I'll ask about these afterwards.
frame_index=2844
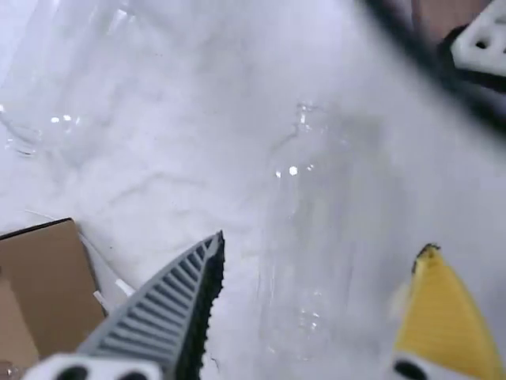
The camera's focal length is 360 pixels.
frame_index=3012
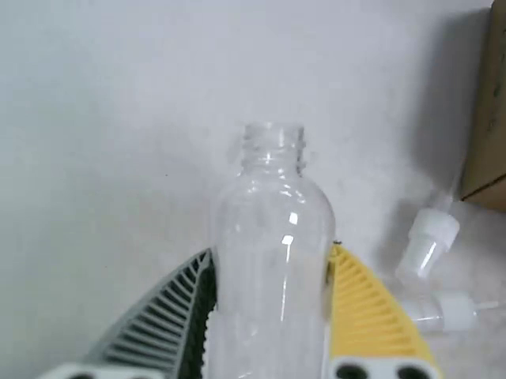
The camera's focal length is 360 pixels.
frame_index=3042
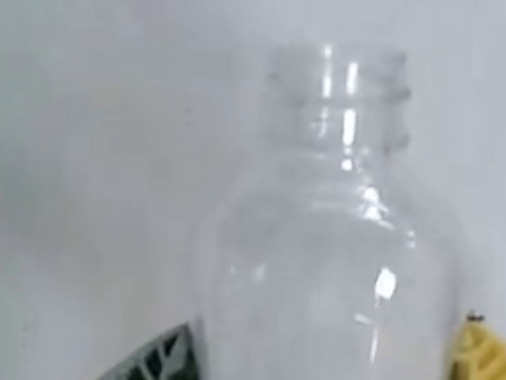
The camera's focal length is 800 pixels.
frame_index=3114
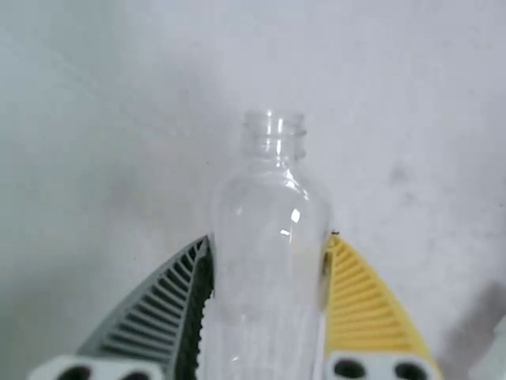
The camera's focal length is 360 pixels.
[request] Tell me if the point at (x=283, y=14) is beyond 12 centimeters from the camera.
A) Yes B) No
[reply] A) Yes
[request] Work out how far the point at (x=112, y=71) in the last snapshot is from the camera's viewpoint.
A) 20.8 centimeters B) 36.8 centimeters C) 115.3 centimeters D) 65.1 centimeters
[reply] A) 20.8 centimeters
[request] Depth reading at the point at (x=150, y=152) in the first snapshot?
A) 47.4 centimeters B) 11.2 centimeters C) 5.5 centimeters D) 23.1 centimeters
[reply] D) 23.1 centimeters
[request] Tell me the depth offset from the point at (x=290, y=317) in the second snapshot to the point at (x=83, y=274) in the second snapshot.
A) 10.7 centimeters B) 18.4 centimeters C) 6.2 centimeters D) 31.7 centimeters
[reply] A) 10.7 centimeters
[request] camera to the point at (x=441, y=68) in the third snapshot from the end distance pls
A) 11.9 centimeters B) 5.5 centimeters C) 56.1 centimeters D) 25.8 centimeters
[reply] D) 25.8 centimeters
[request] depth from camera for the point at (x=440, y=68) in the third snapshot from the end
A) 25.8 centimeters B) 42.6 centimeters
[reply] A) 25.8 centimeters
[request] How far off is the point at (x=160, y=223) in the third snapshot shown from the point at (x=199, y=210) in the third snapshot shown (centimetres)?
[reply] 1.0 centimeters
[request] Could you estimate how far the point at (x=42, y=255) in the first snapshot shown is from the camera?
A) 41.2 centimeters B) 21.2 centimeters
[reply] B) 21.2 centimeters
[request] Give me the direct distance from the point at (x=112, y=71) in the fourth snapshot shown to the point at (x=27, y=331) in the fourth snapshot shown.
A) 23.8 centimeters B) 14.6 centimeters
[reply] B) 14.6 centimeters
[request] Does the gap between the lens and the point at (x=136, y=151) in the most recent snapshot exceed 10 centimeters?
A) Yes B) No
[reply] A) Yes
